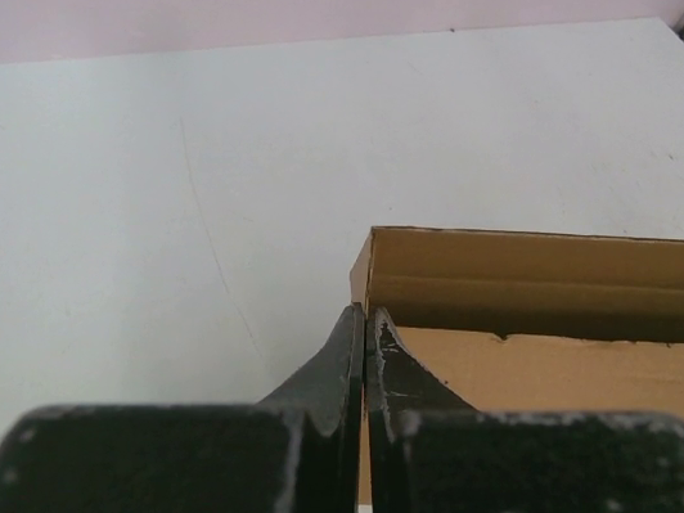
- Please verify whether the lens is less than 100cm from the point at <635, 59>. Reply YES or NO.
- YES
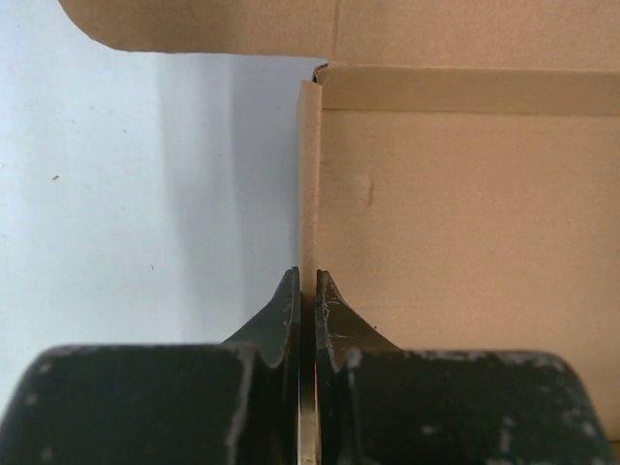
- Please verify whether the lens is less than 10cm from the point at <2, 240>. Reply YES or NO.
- NO
